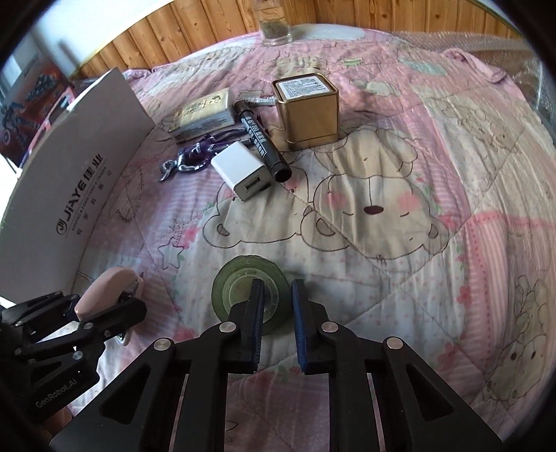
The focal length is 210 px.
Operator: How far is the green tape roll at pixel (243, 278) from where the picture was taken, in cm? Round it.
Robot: 12 centimeters.
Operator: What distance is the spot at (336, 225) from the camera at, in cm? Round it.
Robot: 14 centimeters.
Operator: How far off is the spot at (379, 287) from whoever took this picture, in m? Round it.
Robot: 0.11 meters.
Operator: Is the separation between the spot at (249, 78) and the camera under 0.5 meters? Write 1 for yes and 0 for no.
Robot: 1
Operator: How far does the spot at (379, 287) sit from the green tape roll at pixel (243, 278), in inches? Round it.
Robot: 3 inches.
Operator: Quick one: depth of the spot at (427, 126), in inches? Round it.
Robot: 6 inches.
